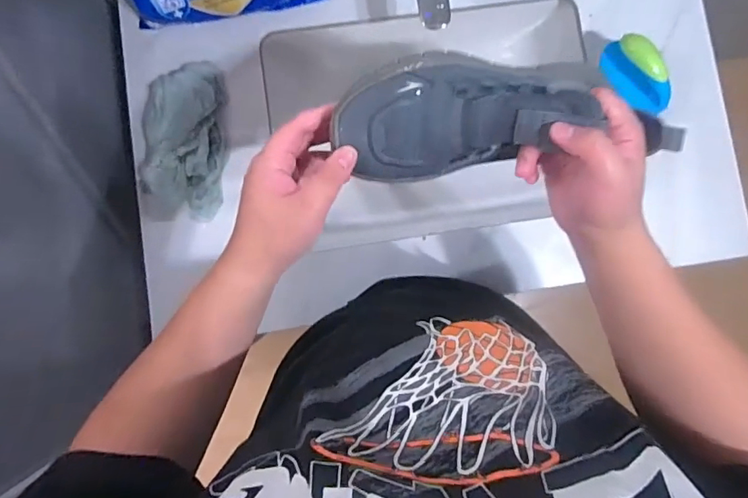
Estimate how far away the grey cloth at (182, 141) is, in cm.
64.3
